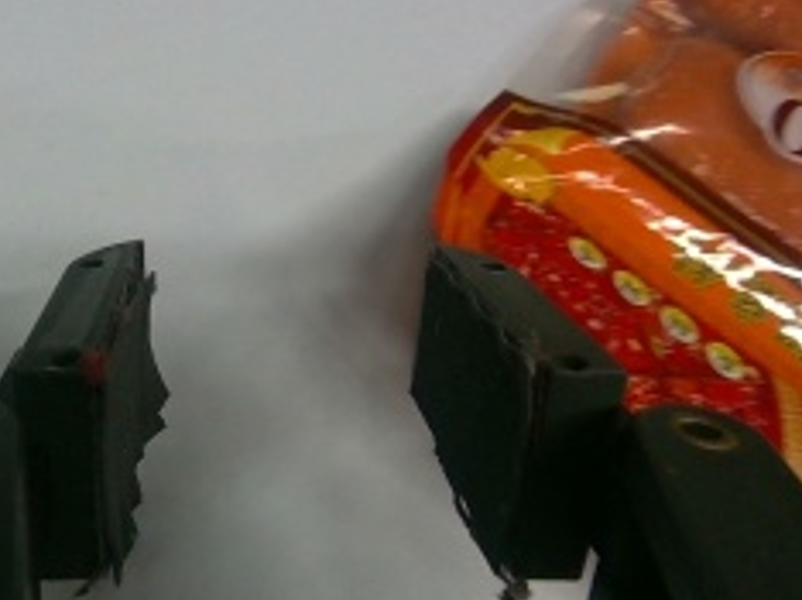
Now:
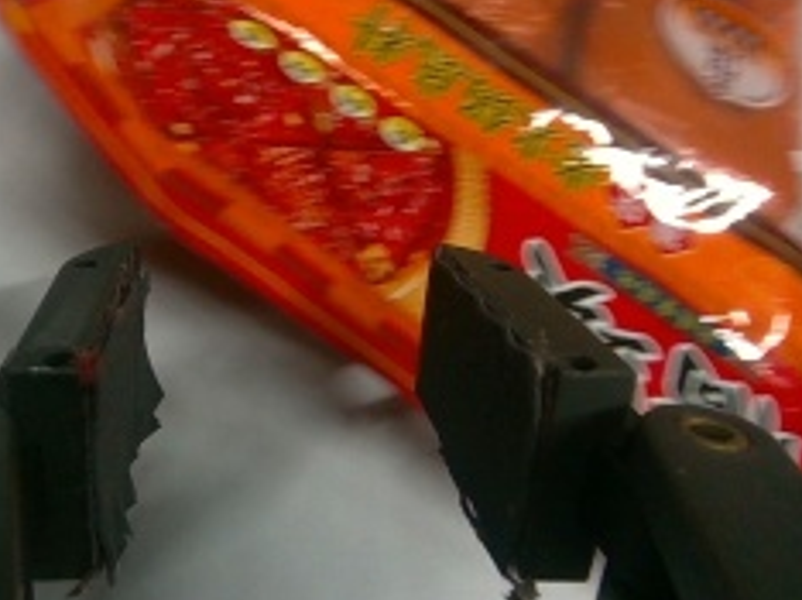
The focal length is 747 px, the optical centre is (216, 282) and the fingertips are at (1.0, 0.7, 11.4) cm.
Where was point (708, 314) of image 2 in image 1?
out of view
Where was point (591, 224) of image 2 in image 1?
out of view
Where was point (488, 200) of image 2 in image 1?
out of view
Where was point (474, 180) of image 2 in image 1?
[796, 412]
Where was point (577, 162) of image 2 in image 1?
out of view
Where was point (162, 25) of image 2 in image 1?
[518, 245]
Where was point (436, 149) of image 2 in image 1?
[758, 377]
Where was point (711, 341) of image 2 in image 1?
out of view
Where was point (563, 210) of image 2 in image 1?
out of view
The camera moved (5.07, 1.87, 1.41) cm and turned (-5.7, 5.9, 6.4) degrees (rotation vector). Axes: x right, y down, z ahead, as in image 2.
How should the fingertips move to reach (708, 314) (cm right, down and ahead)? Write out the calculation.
Same point in image 1: out of view, so can't triangulate
Depth by eye ≈ 15.2 cm
Right of the camera = (x - centre x) * depth / focal length = (708 - 216) * 15.2 / 747 = 10.0 cm
Down from the camera = (y - centre y) * depth / focal length = (314 - 282) * 15.2 / 747 = 0.7 cm
Offset = (right, down, depth) - fingertips = (10.0, 0.7, 15.2) - (1.0, 0.7, 11.4) = (9.0, 0.0, 3.8) cm
Between the fingers? no
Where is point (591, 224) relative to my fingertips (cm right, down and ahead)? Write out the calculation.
Same point in image 1: out of view, so can't triangulate
Depth by eye ≈ 15.1 cm
Right of the camera = (x - centre x) * depth / focal length = (591 - 216) * 15.1 / 747 = 7.6 cm
Down from the camera = (y - centre y) * depth / focal length = (224 - 282) * 15.1 / 747 = -1.2 cm
Offset = (right, down, depth) - fingertips = (7.6, -1.2, 15.1) - (1.0, 0.7, 11.4) = (6.6, -1.9, 3.7) cm
Between the fingers? no
